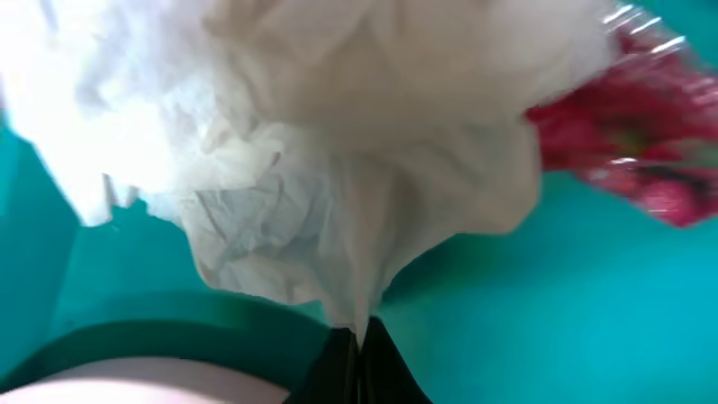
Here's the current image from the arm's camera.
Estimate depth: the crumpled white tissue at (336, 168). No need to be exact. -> About 86 mm from the camera.
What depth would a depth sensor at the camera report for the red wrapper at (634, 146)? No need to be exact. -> Maybe 79 mm.
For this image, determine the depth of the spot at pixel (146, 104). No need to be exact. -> 81 mm from the camera.
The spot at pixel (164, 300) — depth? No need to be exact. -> The camera is 110 mm from the spot at pixel (164, 300).
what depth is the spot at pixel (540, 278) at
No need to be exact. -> Maybe 93 mm.
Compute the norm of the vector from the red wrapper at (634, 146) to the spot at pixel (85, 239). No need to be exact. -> About 148 mm apart.
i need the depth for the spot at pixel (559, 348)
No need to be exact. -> That's 101 mm.
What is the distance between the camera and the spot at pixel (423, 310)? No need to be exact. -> About 100 mm from the camera.
